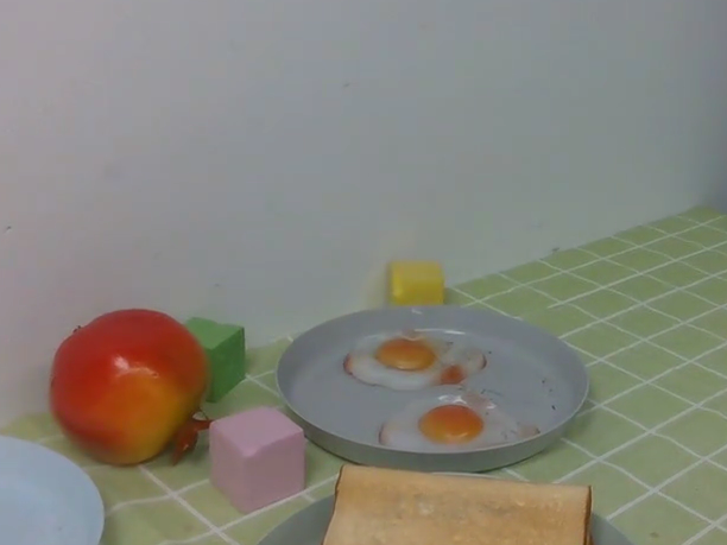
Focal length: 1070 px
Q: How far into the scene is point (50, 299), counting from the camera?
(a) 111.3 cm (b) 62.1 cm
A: b
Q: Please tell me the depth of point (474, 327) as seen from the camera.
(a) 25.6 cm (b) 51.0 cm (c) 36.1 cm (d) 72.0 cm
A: d
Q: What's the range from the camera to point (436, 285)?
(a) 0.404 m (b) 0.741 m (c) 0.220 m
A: b
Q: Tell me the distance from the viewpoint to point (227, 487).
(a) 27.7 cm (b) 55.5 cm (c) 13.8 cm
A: b
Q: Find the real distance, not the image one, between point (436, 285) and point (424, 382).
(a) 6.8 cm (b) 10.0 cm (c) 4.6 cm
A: b
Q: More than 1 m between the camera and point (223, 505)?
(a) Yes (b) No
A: b
